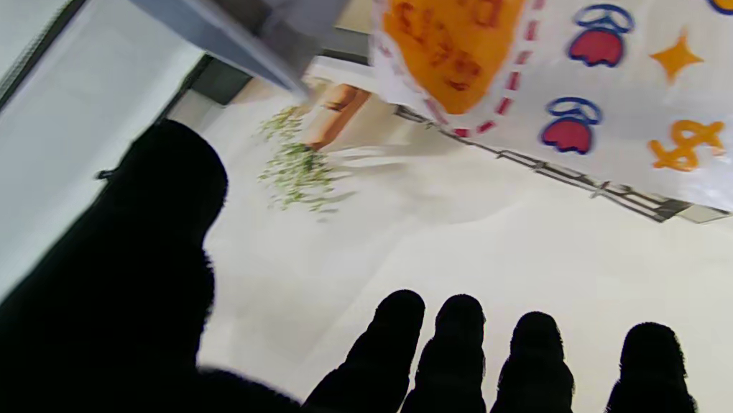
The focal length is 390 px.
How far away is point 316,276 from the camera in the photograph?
51.8cm

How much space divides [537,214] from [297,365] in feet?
1.069

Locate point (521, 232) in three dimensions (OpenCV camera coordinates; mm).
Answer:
(178, 29, 439)

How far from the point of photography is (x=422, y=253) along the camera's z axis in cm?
47.5

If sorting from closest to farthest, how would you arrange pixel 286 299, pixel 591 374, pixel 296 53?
1. pixel 296 53
2. pixel 591 374
3. pixel 286 299

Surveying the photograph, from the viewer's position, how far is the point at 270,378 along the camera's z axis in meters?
0.468

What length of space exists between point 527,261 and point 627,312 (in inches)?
4.13

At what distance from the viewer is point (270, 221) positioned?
60.9cm

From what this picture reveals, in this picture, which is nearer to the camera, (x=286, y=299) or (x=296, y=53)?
(x=296, y=53)

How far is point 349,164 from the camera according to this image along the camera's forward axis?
0.601m

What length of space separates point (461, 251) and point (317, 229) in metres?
0.209

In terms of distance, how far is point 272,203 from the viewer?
2.066ft

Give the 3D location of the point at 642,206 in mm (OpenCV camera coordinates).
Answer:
(307, 1, 414)

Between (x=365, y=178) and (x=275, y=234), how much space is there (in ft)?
0.509

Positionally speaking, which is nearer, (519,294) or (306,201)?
(519,294)

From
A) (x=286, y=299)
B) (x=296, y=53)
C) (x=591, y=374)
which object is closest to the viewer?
(x=296, y=53)

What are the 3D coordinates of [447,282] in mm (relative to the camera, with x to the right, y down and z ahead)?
(93, 86, 446)

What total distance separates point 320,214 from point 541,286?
310mm

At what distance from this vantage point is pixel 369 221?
1.740 feet

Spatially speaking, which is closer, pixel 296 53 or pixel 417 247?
pixel 296 53

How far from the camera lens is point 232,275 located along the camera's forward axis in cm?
57.9

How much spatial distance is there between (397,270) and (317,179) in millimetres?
214

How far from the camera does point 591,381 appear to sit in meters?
0.364
